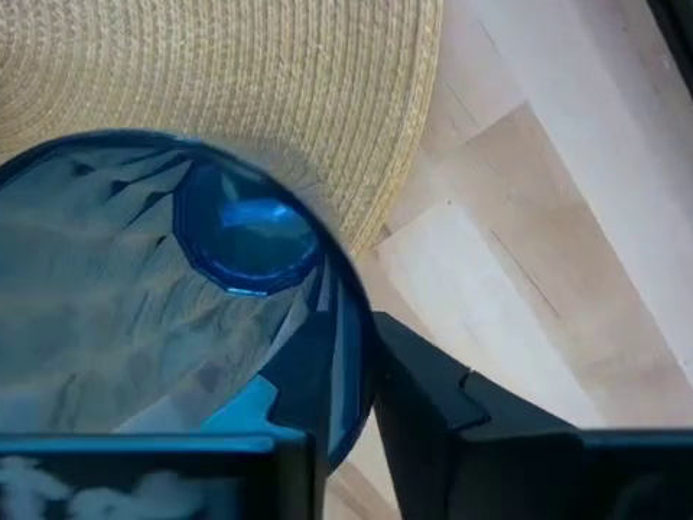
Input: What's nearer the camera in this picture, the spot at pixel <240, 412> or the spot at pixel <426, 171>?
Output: spot at pixel <240, 412>
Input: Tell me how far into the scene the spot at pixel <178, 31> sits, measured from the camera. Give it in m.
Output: 0.173
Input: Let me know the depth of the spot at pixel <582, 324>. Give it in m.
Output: 0.227
